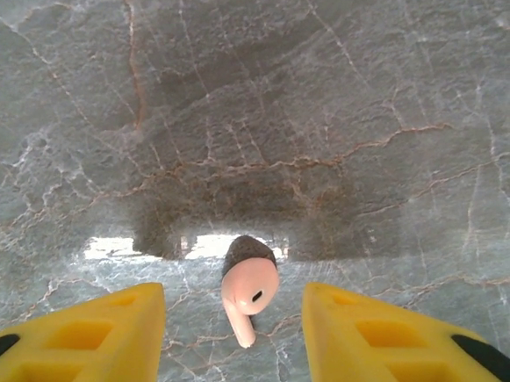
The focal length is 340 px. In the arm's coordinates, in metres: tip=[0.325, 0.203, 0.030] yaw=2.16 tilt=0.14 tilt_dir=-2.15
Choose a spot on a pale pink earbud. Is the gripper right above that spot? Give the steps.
Pale pink earbud: at (249, 284)
Spot straight below the gripper: (235, 279)
Error right in the picture: about 0.004 m
Error up in the picture: about -0.001 m
Picture right, in the arm's axes = (cos(yaw), sin(yaw)) = (cos(2.16), sin(2.16)) = (-0.556, 0.831)
Picture up, in the arm's axes = (-sin(yaw), cos(yaw)) = (-0.831, -0.556)
Move = error right * picture right + error up * picture up = 0.004 * (-0.556, 0.831) + (-0.001) * (-0.831, -0.556) = (-0.001, 0.004) m
Target = tip + move = (0.325, 0.203) + (-0.001, 0.004) = (0.324, 0.207) m
Distance to move = sqrt((-0.001)^2 + 0.004^2) = 0.004 m
Lined up (within 0.02 m)? 0.004 < 0.02, so yes
